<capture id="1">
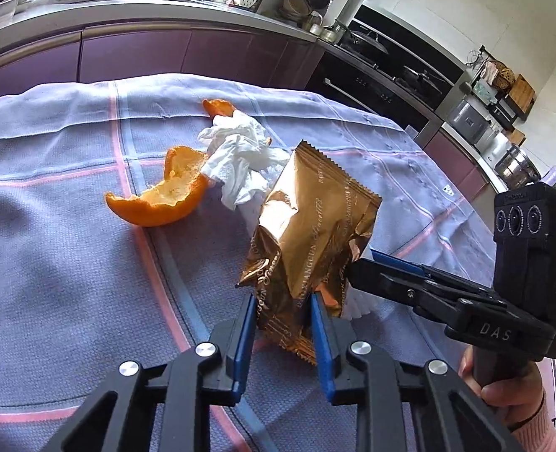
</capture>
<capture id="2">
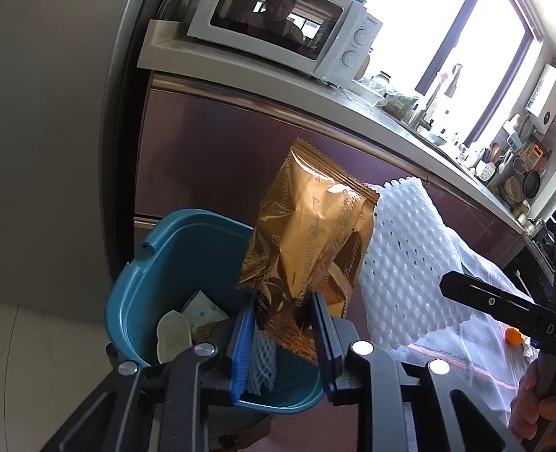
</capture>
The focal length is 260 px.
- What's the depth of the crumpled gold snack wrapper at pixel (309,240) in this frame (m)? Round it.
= 0.12
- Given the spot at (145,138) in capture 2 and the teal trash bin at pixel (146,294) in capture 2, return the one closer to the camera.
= teal trash bin at pixel (146,294) in capture 2
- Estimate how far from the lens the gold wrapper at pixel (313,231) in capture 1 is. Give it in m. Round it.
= 0.12
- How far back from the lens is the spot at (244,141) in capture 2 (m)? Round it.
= 0.47
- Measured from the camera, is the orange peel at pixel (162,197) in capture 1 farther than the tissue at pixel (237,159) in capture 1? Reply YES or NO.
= NO
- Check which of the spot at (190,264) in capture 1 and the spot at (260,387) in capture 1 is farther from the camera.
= spot at (190,264) in capture 1
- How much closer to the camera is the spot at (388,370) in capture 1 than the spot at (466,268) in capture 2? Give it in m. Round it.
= 0.29
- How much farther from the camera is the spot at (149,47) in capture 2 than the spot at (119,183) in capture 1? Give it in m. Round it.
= 0.15
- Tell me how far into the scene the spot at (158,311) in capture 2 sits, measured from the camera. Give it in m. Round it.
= 0.28
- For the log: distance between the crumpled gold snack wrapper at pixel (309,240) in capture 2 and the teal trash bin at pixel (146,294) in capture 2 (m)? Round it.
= 0.19
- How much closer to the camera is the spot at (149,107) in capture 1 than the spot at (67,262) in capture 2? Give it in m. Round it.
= 0.25
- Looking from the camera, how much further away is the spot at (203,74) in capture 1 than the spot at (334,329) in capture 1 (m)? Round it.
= 0.64
